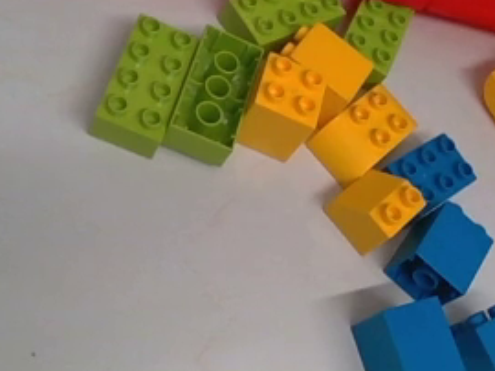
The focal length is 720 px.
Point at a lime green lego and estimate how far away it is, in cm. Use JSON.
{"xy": [134, 112], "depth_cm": 32.2}
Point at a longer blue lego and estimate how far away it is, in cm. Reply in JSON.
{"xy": [439, 259], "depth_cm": 34.3}
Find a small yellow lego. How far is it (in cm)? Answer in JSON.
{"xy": [369, 127], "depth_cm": 37.4}
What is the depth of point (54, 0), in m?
0.35
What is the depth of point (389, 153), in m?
0.40
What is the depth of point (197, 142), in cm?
33.0
